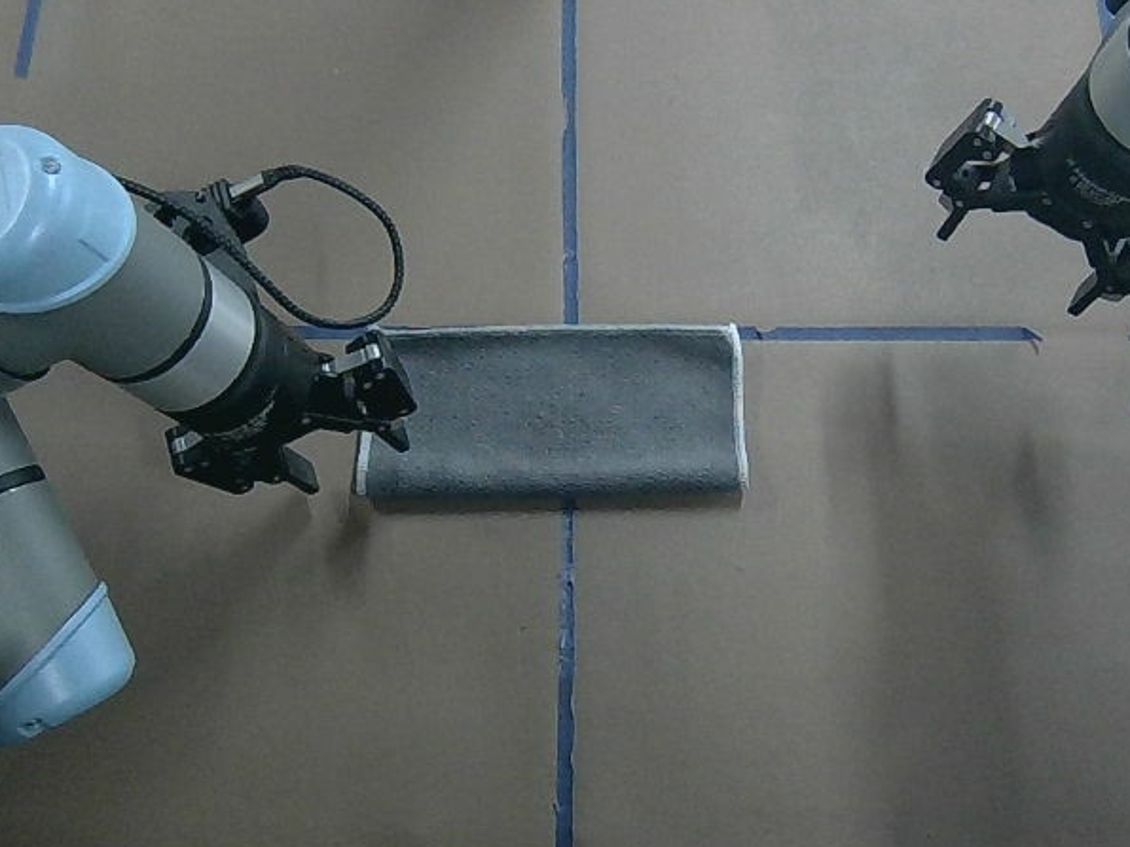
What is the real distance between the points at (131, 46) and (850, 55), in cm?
53.0
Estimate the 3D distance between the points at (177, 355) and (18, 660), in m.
0.153
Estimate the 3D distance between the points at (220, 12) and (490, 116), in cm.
22.0
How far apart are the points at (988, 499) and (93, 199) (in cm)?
57.1
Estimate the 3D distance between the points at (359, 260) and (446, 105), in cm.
14.2
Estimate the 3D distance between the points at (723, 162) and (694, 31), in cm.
11.5
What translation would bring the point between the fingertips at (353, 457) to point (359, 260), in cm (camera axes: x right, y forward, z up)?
-1.2, 8.5, 13.9
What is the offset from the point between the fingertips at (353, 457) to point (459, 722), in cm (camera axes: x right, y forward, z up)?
7.0, -2.9, -16.2
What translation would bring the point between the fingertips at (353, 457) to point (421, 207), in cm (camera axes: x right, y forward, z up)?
2.9, 10.1, 17.9
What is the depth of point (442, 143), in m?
0.948
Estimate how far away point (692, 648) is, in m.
0.819
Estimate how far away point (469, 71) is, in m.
0.977
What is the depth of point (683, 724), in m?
0.802
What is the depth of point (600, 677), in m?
0.817
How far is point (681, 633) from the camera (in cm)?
82.2
